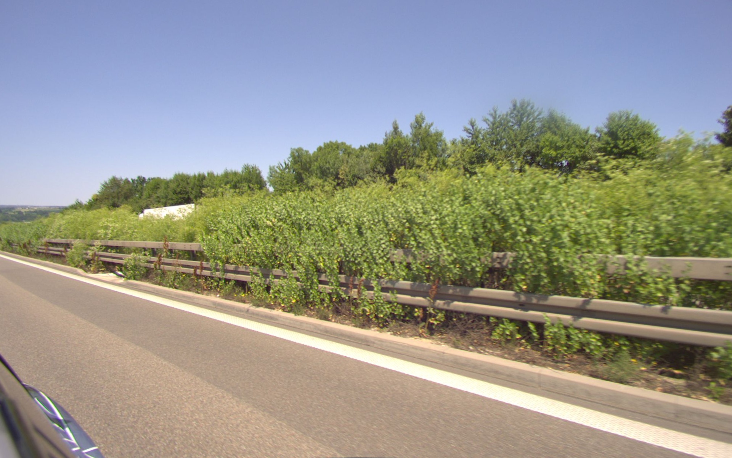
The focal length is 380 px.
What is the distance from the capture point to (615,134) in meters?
25.0

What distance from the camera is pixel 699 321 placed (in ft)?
10.5

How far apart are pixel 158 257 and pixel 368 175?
32.9 m

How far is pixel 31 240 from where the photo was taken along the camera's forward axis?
22.5 m

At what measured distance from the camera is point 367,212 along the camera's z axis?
20.3 ft

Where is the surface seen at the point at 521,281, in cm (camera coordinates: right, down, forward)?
(179, 58, 423)

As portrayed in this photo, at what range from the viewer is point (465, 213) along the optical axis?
4.76 meters

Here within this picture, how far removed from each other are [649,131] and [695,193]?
25464 mm

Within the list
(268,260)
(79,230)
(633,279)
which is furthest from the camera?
(79,230)

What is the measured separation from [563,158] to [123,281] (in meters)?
29.6

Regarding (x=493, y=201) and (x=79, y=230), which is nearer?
(x=493, y=201)

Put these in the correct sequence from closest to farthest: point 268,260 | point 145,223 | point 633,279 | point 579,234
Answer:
point 633,279 < point 579,234 < point 268,260 < point 145,223

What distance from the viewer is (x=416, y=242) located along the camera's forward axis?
210 inches

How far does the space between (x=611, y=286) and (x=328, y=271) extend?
12.3 ft

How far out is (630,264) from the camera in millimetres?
3671

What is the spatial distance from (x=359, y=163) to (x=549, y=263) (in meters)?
36.8

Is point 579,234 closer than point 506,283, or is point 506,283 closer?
point 579,234

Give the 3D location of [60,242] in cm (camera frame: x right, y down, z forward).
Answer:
(-1484, 70, 1884)

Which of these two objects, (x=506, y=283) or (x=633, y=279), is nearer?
(x=633, y=279)

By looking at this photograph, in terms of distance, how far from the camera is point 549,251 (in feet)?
12.9

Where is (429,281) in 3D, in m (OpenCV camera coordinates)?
(0.91, 0.68, 4.96)

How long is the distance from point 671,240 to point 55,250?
24088 mm

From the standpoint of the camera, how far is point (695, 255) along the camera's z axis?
3511 millimetres
